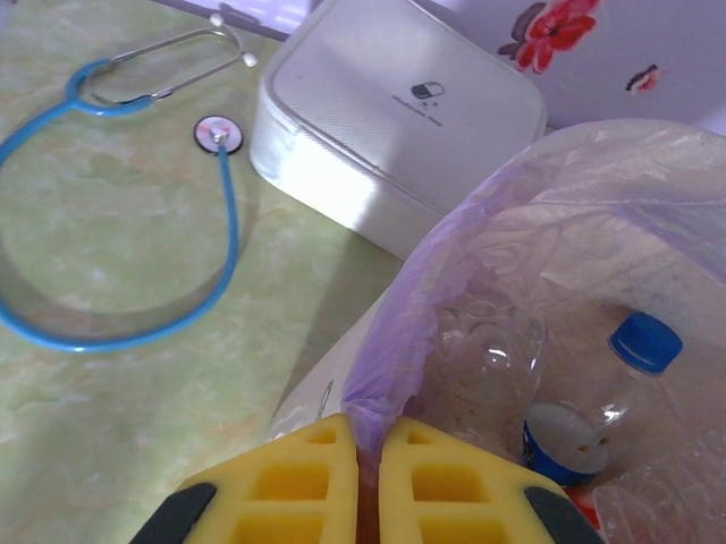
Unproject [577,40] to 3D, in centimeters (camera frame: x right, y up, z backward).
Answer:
(25.2, 27.2, -51.8)

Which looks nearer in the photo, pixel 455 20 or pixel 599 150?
pixel 599 150

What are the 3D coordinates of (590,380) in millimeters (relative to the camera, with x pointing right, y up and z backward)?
(118, -57, -230)

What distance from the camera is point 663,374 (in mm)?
223

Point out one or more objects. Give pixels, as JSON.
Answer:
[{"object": "liner bag", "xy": [454, 261]}]

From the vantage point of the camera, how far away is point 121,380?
1.088 feet

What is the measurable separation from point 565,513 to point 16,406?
36.8 cm

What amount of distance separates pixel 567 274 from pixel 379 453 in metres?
0.150

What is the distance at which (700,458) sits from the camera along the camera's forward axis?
0.218 metres

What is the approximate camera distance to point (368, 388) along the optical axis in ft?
0.284

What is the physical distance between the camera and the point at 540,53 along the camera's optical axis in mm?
535

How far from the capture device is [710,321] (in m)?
0.205

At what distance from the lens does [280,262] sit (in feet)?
1.343

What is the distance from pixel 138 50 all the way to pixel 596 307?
1.520ft

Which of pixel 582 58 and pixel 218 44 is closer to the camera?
pixel 218 44

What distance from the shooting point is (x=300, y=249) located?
42.0 centimetres

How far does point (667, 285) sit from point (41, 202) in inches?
16.99

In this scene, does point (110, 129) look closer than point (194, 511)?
No
